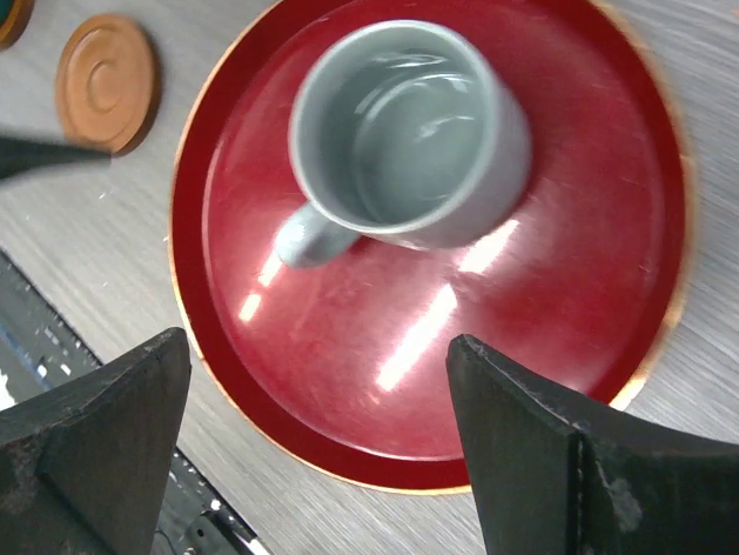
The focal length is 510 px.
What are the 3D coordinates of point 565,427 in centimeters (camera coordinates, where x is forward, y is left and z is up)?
(8.3, -3.1, -2.4)

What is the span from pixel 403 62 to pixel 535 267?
127mm

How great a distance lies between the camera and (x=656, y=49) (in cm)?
25.8

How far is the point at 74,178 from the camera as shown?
0.414 m

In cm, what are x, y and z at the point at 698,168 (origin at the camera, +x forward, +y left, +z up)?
(25.4, -15.6, 5.2)

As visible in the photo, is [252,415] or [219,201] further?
[219,201]

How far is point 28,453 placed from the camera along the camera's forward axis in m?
0.065

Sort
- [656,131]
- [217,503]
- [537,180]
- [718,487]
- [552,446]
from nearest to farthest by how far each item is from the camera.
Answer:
[718,487] → [552,446] → [656,131] → [537,180] → [217,503]

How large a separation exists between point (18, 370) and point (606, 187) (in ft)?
1.662

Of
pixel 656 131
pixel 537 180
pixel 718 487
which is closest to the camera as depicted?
pixel 718 487

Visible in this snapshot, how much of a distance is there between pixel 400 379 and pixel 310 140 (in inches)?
6.03

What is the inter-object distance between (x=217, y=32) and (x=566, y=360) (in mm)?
312

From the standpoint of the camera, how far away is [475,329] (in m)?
0.295

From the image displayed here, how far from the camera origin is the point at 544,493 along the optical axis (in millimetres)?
88

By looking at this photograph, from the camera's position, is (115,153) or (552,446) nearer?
(552,446)

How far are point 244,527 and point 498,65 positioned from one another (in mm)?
351

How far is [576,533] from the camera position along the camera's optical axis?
7.7 centimetres

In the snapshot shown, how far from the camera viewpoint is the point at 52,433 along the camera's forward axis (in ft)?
0.236

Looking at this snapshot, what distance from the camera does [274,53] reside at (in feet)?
1.087

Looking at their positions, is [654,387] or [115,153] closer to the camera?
[654,387]

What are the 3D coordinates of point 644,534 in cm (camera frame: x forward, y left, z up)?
(6.3, -3.3, -3.1)

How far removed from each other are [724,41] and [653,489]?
0.265 meters

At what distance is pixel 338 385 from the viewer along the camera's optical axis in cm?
32.7
